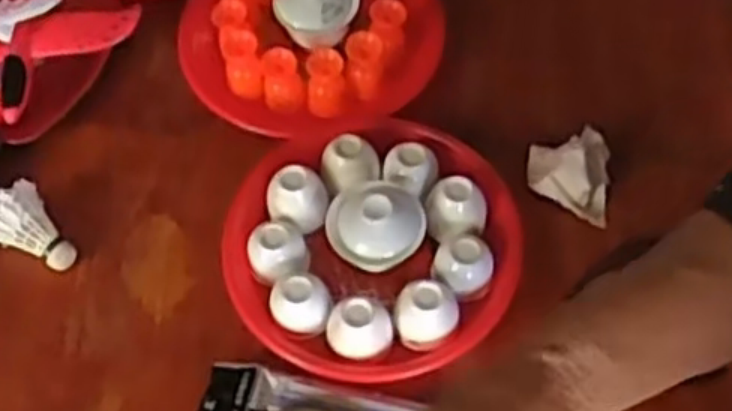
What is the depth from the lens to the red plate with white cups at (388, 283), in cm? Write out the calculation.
Opposite edges: (219, 248), (524, 248)
True span parallel to the image plane ≈ 26.5 cm
Span in the image = 524 - 219 = 305 px
Focal length ≈ 970 px
Distance from the camera = focal length · true span / span in the image = 970 · 26.5 / 305 = 84.3 cm
